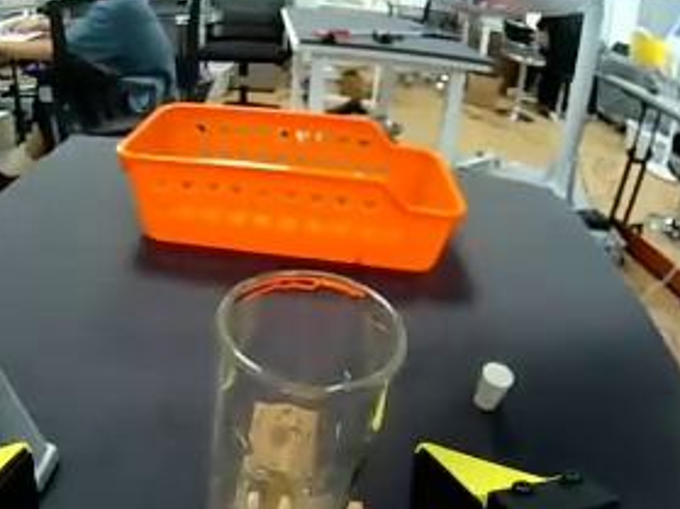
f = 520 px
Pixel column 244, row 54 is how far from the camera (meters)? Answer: 2.672m.
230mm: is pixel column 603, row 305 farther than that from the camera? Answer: Yes.
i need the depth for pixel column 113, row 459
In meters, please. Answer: 0.251m.
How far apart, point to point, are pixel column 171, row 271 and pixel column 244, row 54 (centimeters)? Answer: 254.9cm.
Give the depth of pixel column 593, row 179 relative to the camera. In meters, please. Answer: 3.157m.
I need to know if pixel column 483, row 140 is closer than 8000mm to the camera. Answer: Yes.
